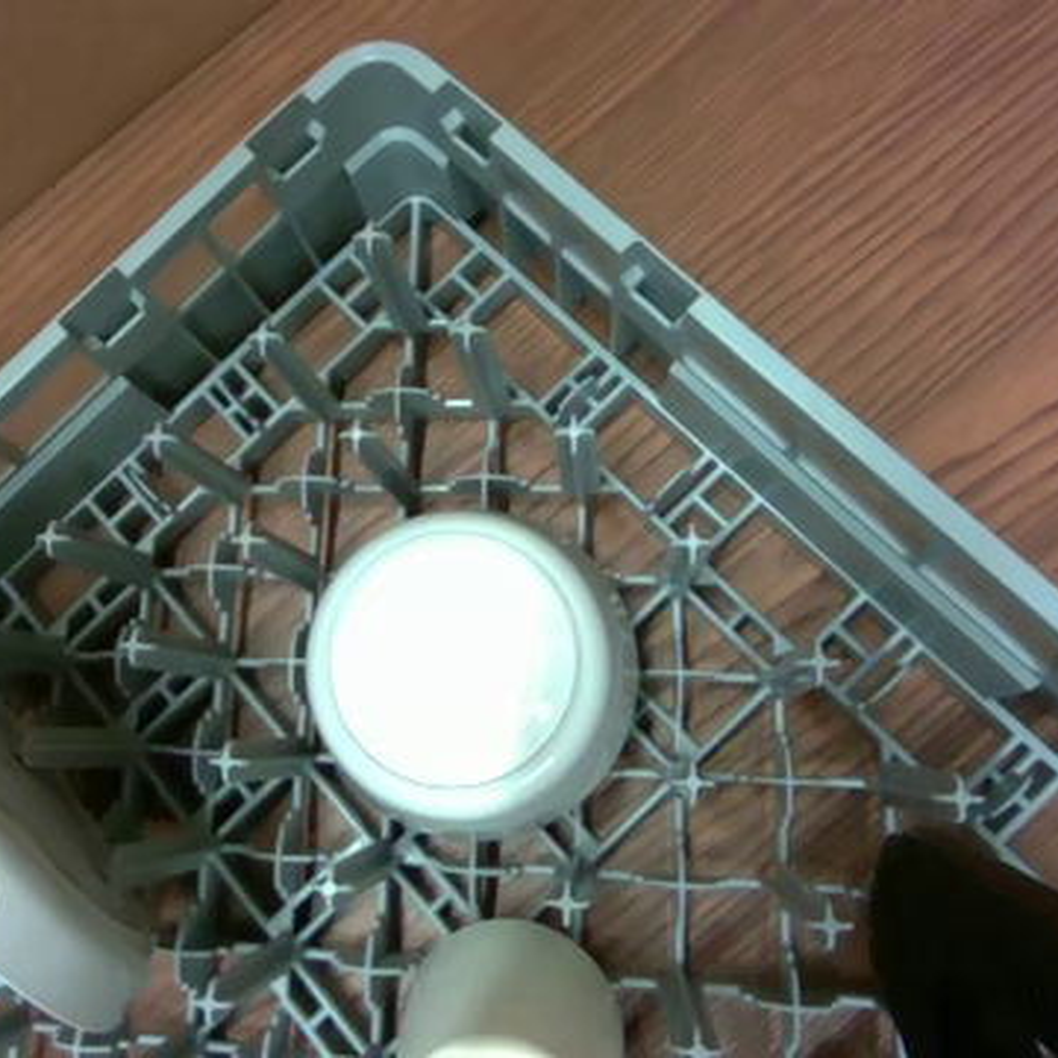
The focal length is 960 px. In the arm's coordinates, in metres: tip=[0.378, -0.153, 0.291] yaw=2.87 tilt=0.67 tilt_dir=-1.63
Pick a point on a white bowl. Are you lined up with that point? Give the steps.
White bowl: pixel (468, 674)
Where the gripper would land if lowered straight down: (535, 784)
Gap right in the picture ≈ -0.020 m
Gap up in the picture ≈ 0.034 m
Picture right, in the arm's axes = (cos(yaw), sin(yaw)) = (cos(2.87), sin(2.87)) = (-0.963, 0.268)
Picture up, in the arm's axes = (-sin(yaw), cos(yaw)) = (-0.268, -0.963)
Move = gap right * picture right + gap up * picture up = -0.020 * (-0.963, 0.268) + 0.034 * (-0.268, -0.963) = (0.010, -0.038) m
Goal = tip + move = (0.378, -0.153) + (0.010, -0.038) = (0.388, -0.191) m
Distance to move = sqrt(0.010^2 + (-0.038)^2) = 0.039 m
Lined up (within 0.02 m)? 0.039 >= 0.02, so no
